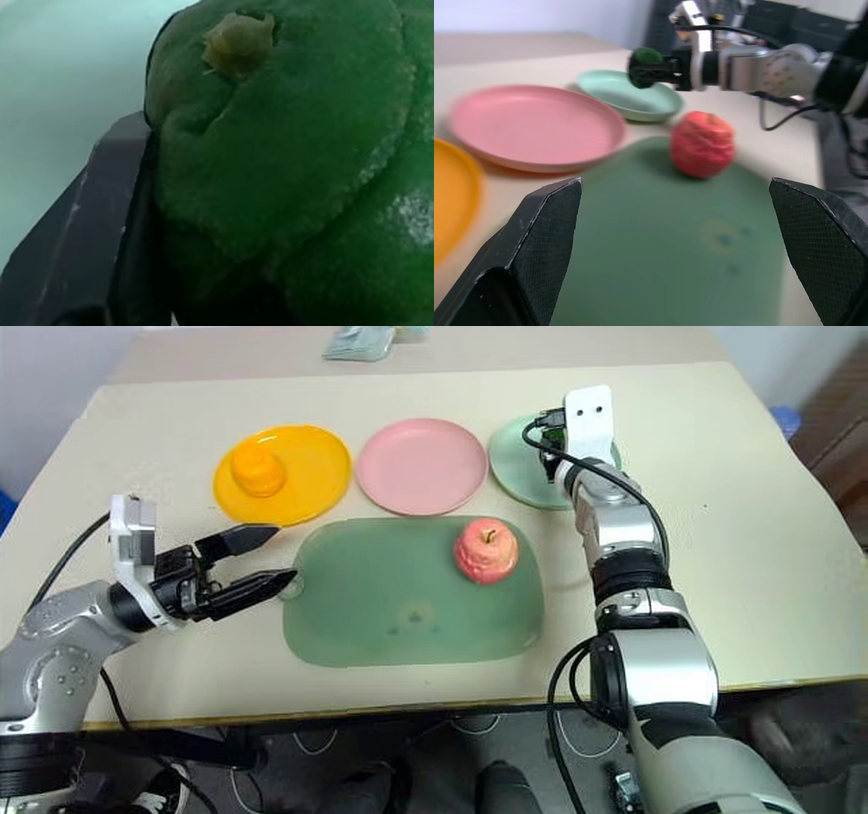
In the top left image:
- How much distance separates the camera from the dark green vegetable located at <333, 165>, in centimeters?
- 6.1 cm.
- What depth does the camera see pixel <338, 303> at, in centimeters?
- 6.3 cm.
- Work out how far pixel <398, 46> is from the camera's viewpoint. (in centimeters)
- 6.6 cm.
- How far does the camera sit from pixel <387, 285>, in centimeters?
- 6.2 cm.
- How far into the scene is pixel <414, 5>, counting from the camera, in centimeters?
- 7.3 cm.
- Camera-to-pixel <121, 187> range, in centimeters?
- 7.1 cm.
